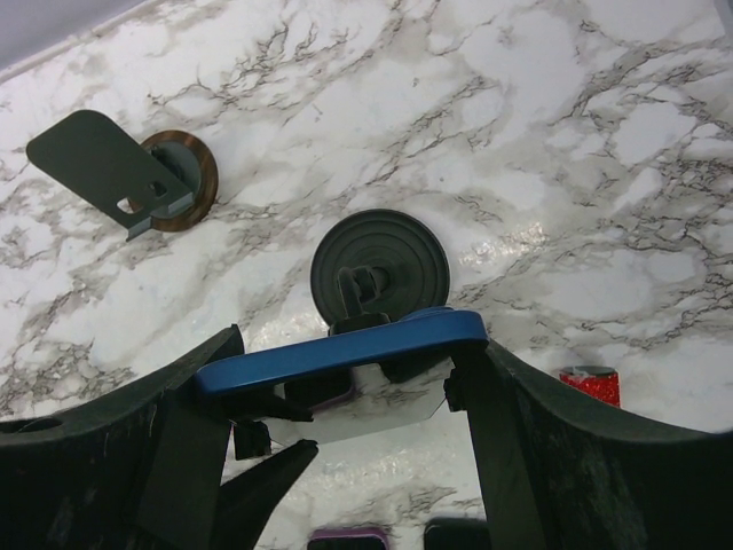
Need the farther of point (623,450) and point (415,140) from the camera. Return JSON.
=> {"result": "point (415,140)"}
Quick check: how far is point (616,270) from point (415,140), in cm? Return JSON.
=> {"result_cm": 19}
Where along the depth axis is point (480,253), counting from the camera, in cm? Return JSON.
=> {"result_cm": 36}
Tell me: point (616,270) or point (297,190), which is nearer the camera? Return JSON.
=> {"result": "point (616,270)"}
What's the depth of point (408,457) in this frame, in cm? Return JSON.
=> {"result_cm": 37}
